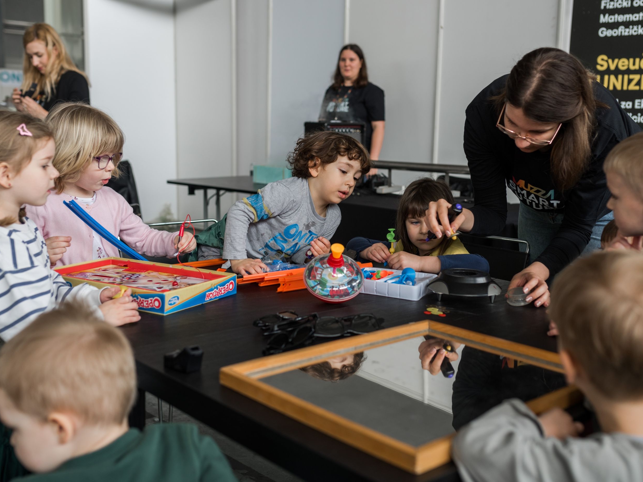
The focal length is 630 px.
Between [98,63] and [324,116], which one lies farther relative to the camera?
[98,63]

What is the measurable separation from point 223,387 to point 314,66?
536 cm

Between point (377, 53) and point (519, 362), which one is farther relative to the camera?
point (377, 53)

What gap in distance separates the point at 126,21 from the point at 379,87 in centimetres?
328

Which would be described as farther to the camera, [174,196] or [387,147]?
[174,196]

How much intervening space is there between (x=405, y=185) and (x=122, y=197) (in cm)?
319

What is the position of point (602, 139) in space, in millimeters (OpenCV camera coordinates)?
(782, -282, 1747)

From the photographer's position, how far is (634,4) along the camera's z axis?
3791 millimetres

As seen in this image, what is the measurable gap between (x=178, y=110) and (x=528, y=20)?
4.57 meters

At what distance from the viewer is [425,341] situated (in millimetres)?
1248

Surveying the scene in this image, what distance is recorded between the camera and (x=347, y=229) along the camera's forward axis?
3.66 metres

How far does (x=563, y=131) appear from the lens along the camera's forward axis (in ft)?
5.72

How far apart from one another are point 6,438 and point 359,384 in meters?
0.83

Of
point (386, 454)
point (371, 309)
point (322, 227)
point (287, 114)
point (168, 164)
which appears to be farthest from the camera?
point (168, 164)

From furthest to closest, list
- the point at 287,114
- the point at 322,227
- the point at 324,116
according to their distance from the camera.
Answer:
1. the point at 287,114
2. the point at 324,116
3. the point at 322,227

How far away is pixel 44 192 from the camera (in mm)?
1407

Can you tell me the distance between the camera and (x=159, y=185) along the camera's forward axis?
754 cm

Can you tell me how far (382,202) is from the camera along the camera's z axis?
3.55 meters

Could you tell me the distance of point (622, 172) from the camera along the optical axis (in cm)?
122

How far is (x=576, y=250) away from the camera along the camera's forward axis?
5.90 feet

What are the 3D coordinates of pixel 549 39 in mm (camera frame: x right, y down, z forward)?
(1523, -1345, 4192)

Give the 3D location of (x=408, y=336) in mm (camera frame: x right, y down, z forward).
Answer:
(176, 192, 1269)

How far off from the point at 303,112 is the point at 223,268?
14.7 ft
